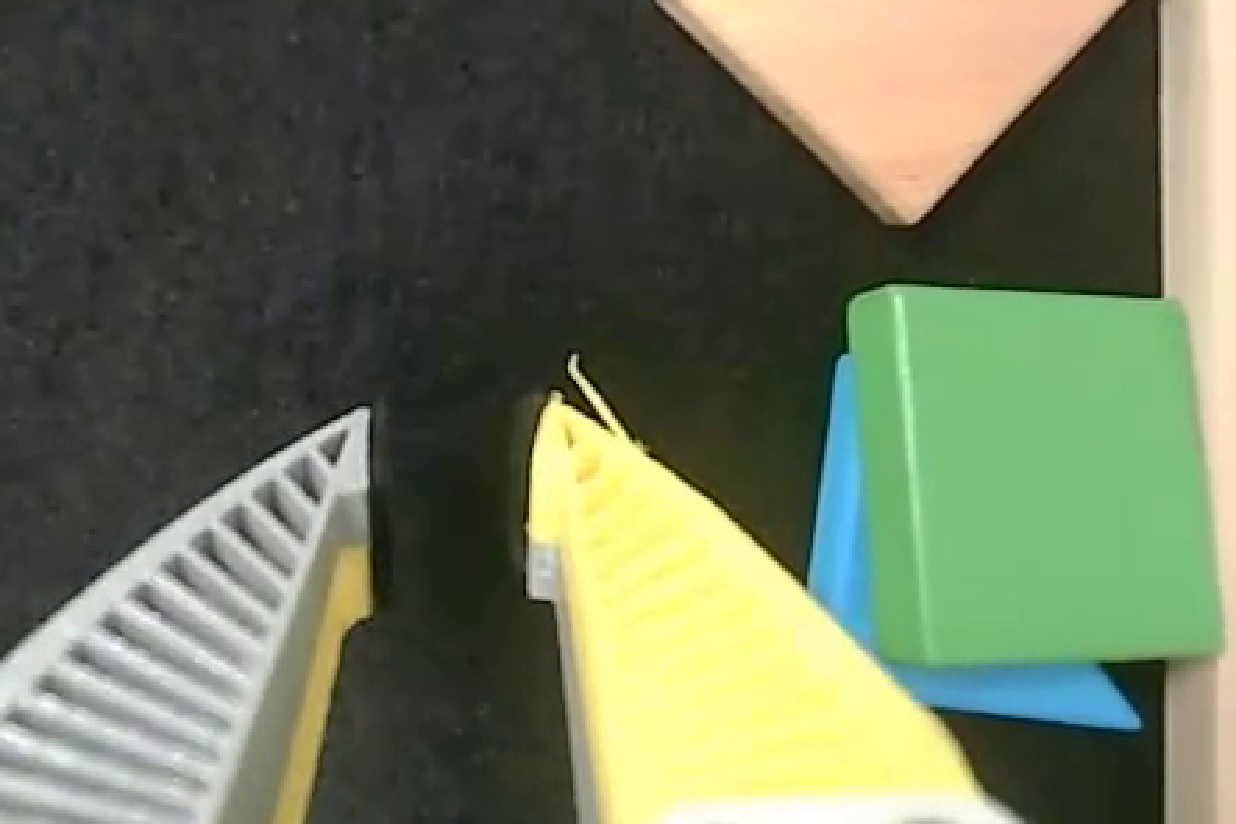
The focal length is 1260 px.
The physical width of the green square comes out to 3.4 cm.
